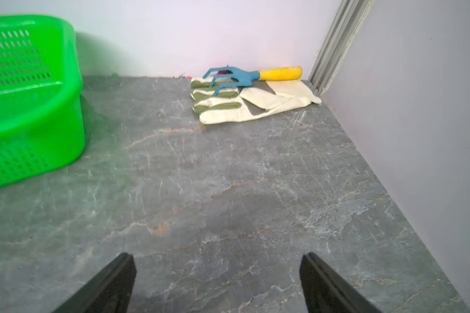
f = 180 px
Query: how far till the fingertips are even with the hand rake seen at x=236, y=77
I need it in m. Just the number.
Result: 0.328
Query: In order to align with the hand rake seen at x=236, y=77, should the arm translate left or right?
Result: right
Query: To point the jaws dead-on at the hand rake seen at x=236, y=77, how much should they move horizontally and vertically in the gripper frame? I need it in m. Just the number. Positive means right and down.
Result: 0.041, -0.065
